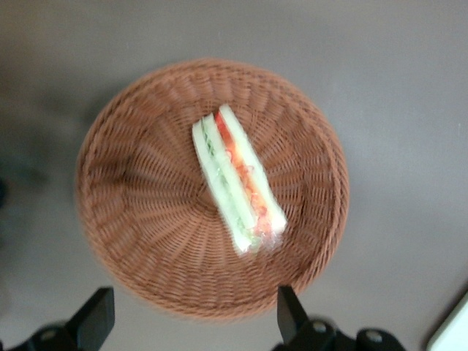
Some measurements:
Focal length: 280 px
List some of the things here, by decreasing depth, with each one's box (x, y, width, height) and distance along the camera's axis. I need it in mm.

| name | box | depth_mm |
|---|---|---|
| brown wicker basket | [77, 59, 272, 261] | 342 |
| wrapped sandwich | [192, 105, 95, 149] | 252 |

